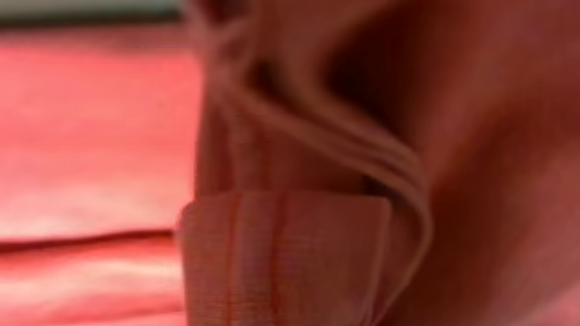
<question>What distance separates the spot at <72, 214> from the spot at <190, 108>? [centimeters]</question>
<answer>Roughly 5.1 centimetres.</answer>
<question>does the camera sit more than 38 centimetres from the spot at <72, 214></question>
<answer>No.</answer>
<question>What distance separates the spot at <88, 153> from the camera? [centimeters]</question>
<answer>Roughly 16.6 centimetres.</answer>
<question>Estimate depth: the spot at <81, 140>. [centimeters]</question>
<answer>Roughly 16.5 centimetres.</answer>
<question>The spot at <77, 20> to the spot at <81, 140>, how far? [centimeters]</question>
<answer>Roughly 3.4 centimetres.</answer>
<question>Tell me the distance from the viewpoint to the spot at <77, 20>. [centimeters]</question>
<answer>Roughly 16.6 centimetres.</answer>
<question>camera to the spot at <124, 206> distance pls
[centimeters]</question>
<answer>Roughly 16.8 centimetres.</answer>
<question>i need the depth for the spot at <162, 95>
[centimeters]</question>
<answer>Roughly 15.8 centimetres.</answer>
